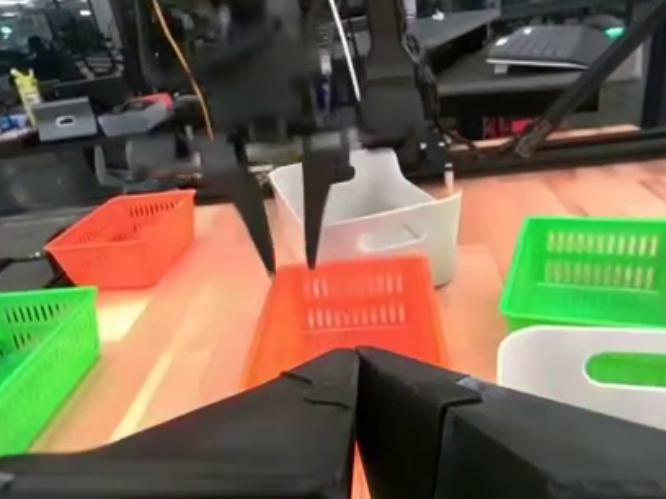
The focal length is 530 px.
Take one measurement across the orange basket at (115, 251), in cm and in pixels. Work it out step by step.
Physical size ≈ 16.7 cm
Edge pixels: (46, 249), (192, 235)
Size in the image = √((192 - 46)² + (249 - 235)²) = 147 px
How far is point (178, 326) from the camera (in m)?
0.48
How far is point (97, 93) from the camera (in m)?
2.13
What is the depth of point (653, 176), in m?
0.63
